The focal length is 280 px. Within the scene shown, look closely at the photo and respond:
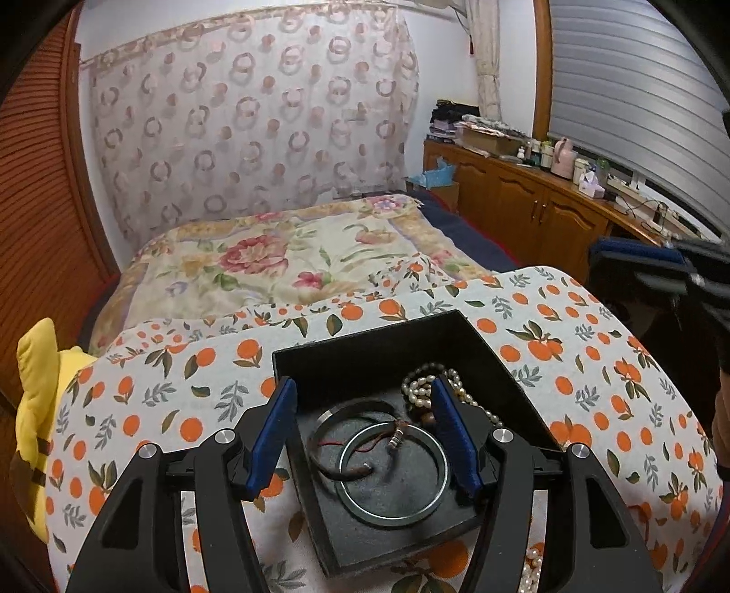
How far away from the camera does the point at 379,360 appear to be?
0.19 m

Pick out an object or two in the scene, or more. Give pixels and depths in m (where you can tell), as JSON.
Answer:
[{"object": "black jewelry box", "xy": [365, 340], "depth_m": 0.175}, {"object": "wooden cabinet", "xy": [539, 201], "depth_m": 1.170}, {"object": "cord bracelet", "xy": [396, 438]}, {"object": "silver bangle", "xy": [393, 477]}, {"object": "yellow plush toy", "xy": [37, 402]}, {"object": "orange-print cloth", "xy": [570, 365], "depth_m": 0.217}]

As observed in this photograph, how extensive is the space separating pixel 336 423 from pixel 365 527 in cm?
7.6

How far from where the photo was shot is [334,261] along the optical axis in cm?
89.5

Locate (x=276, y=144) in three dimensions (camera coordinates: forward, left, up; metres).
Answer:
(1.563, 0.586, 1.099)

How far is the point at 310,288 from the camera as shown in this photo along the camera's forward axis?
768mm

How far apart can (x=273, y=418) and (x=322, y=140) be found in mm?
1994

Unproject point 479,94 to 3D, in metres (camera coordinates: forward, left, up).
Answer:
(1.490, -0.850, 1.599)

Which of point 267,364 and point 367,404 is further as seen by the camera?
point 267,364

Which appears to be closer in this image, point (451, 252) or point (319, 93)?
point (451, 252)

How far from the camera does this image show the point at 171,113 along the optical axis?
1.12 meters

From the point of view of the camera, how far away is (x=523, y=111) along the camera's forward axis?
4.391ft

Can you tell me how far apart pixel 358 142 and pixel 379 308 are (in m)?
1.88

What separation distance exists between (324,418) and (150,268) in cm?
101.1

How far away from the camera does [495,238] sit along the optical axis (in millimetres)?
1547

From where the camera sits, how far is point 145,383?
196mm

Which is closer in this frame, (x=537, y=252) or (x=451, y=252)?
(x=451, y=252)

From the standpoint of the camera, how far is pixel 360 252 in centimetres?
93.9
